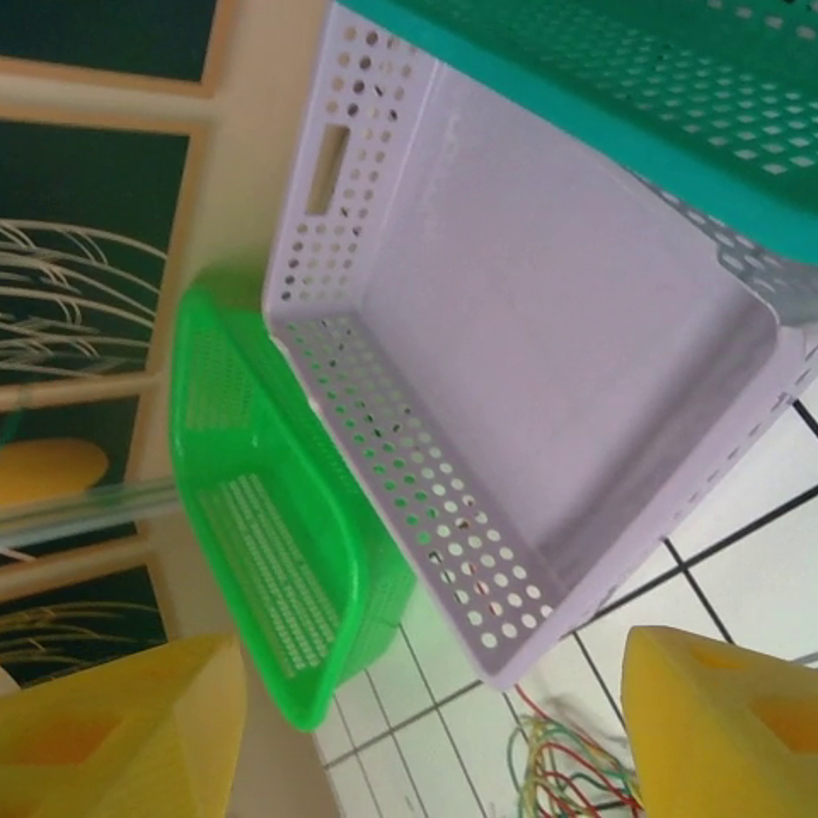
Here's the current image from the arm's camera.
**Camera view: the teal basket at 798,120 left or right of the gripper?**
right

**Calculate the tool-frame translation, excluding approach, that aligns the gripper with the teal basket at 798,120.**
0.130 m to the right / 0.061 m up

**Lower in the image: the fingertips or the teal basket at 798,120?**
the fingertips

